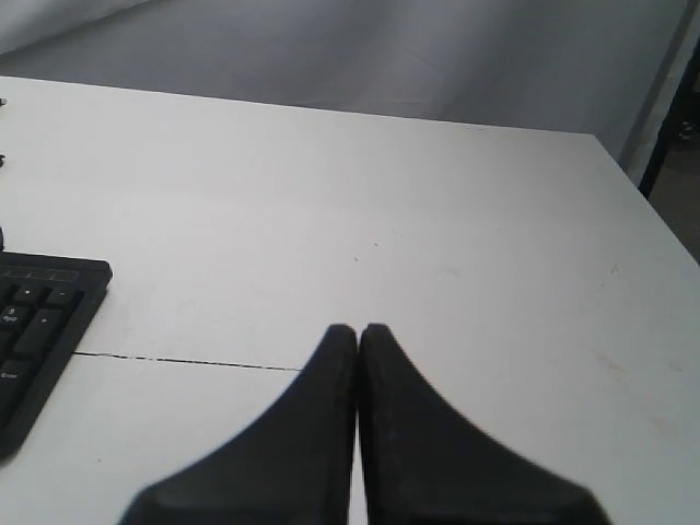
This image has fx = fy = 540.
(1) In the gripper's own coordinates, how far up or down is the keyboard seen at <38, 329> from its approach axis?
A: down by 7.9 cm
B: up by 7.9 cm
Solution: A
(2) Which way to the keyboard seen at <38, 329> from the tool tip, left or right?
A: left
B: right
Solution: A
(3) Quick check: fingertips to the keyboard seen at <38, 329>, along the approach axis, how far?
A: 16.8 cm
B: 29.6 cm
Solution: A
